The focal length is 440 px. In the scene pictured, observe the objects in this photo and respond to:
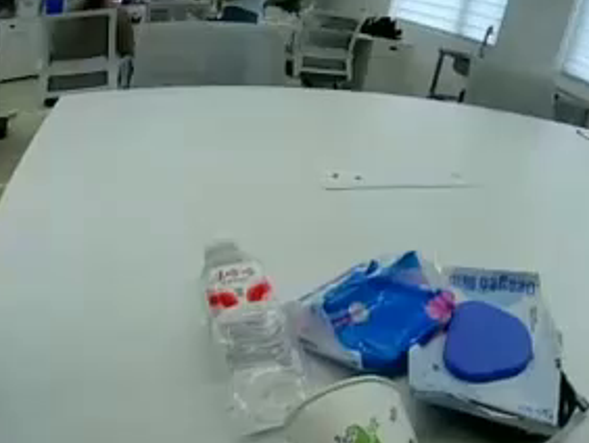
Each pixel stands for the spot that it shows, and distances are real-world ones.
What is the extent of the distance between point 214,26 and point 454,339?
3.680 ft

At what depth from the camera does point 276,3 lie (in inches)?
139.20

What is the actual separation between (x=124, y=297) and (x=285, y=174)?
32.1 centimetres

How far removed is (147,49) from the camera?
1.09 m

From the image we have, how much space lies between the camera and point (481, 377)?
28.1 cm

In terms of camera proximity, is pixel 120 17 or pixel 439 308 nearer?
pixel 439 308

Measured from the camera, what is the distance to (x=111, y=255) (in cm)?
41.8

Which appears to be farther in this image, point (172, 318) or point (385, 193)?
point (385, 193)

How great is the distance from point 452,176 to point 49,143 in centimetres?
70.1

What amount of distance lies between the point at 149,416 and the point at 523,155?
3.157ft

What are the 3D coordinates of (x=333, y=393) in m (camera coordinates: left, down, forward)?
(-0.018, 0.091, 0.221)

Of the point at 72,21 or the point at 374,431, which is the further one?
the point at 72,21

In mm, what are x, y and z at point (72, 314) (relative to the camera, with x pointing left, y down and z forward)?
(195, 71, 339)

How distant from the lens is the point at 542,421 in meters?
0.22

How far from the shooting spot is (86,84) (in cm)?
229.8

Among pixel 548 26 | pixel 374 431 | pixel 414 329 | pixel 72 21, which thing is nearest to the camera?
pixel 374 431

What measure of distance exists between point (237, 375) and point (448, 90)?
134.09 inches

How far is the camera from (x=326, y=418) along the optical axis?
0.21 metres

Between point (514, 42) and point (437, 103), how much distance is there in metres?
2.25

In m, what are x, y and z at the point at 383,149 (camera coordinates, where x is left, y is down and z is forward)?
(-0.156, -0.132, 0.779)

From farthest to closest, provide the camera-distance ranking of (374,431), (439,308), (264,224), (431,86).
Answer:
(431,86) → (264,224) → (439,308) → (374,431)

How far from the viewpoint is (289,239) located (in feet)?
1.56

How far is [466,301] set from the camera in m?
0.38
